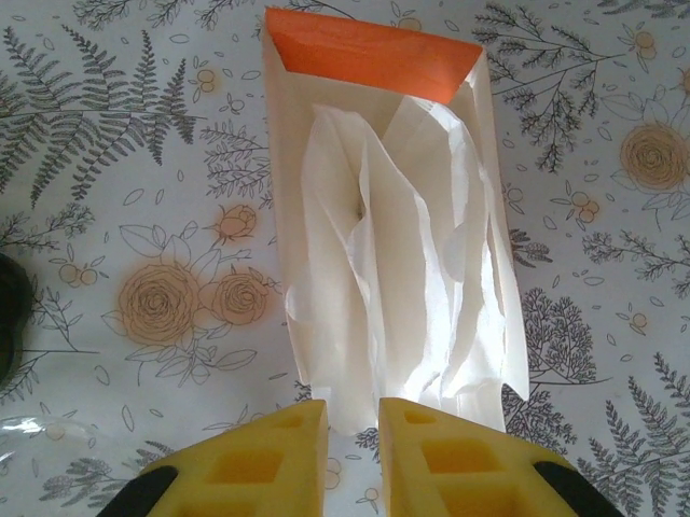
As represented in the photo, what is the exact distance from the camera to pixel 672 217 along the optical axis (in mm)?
233

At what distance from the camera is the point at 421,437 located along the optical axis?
0.235ft

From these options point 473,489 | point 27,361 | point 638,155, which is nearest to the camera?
point 473,489

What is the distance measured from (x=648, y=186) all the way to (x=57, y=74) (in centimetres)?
33.2

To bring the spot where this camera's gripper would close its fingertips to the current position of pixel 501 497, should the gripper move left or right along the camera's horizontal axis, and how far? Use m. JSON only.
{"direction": "right", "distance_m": 0.020}

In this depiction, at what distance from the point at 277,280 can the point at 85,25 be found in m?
0.178

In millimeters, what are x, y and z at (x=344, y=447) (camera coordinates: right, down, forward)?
(-2, 94, 208)

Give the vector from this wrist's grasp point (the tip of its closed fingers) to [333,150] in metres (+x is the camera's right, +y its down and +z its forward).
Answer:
(-0.005, -0.063, 0.013)

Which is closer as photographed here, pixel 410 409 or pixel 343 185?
pixel 410 409

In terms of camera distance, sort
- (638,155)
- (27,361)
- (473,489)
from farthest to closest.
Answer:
(638,155), (27,361), (473,489)

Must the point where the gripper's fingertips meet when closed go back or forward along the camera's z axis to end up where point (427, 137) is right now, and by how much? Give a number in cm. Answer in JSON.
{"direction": "forward", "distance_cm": 1.9}

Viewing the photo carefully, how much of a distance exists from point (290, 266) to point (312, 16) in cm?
6.0

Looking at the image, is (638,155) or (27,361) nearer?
(27,361)

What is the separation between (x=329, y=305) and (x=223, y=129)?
0.501ft

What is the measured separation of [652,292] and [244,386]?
0.223m

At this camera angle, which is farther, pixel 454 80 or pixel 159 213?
pixel 159 213

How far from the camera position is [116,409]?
20.5 cm

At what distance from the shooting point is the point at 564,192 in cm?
23.1

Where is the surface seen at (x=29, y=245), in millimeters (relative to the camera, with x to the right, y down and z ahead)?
(-163, -7, 213)

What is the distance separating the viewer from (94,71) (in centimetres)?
22.6

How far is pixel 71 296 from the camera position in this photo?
0.691 ft

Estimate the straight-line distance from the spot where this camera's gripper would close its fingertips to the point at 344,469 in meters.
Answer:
0.133

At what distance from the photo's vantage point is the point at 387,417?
8.0cm

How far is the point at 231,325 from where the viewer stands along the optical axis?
0.213 metres

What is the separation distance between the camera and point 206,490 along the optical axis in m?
0.058

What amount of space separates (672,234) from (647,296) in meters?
0.039

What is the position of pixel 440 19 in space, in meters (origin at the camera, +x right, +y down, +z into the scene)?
(0.053, -0.138, 0.241)
